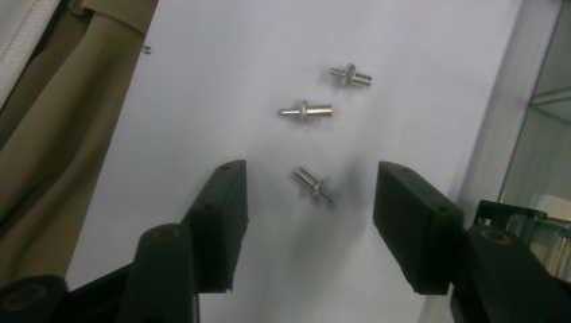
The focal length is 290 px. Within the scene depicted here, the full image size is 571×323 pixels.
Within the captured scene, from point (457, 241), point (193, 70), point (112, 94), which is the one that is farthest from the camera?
point (112, 94)

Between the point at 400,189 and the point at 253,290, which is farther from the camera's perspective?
the point at 253,290

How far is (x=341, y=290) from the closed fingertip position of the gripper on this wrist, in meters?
0.044

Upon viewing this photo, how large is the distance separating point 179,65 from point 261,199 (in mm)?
56

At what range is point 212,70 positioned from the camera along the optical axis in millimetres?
105

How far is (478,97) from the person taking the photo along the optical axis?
117 mm

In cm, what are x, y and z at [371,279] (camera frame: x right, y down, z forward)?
(3.4, 4.6, 11.4)

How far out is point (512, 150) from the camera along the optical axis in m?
0.119

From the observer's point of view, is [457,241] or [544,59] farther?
[544,59]

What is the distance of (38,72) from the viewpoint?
129 millimetres

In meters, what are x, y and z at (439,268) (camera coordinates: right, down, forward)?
(0.036, 0.025, 0.068)

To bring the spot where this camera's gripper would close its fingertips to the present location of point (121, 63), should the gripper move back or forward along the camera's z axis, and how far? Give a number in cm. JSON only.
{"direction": "forward", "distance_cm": 1.8}

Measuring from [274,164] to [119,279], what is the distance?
0.061 meters

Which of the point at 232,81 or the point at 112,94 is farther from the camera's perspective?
the point at 112,94

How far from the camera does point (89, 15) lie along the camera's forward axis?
0.127m

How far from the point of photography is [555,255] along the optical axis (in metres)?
0.088

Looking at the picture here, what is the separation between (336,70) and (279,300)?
0.290 feet

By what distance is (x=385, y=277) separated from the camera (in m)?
0.115

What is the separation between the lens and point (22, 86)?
12.7 cm

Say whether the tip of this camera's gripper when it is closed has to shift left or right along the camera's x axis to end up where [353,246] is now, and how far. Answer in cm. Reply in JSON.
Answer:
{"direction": "right", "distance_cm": 1.8}

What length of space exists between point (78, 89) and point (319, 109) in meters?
0.106

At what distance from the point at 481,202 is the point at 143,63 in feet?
0.441

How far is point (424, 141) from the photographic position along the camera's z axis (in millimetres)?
115

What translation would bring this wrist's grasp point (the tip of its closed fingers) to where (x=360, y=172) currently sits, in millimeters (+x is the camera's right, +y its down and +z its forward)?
(20, -4, 0)

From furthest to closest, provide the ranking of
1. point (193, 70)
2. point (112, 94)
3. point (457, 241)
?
point (112, 94)
point (193, 70)
point (457, 241)

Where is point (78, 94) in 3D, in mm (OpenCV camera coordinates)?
(-90, -30, 128)

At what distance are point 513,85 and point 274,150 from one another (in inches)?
4.01
